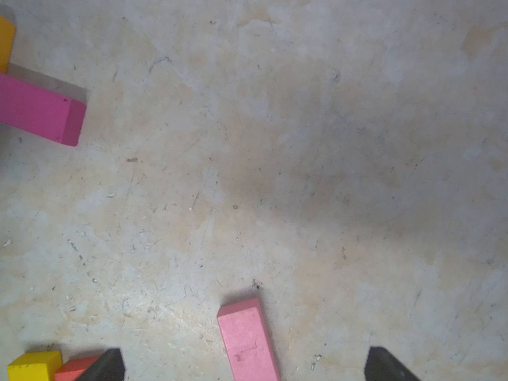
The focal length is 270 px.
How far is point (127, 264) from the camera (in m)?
0.19
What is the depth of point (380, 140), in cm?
17.1
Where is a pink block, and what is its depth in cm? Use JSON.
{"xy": [16, 103], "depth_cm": 16.7}
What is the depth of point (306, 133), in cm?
17.3
